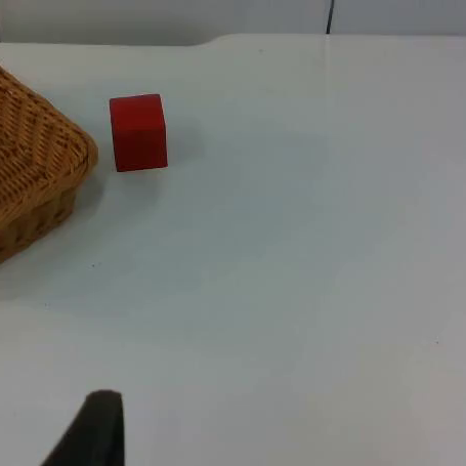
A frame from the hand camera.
Input: what is distance of the basket at pixel (34, 103) to the camera
Roughly is fine.
Output: Roughly 55cm.
Input: Edge to edge, how wide is the red cube at pixel (136, 132)? Roughly is fine.
Output: Roughly 5cm.
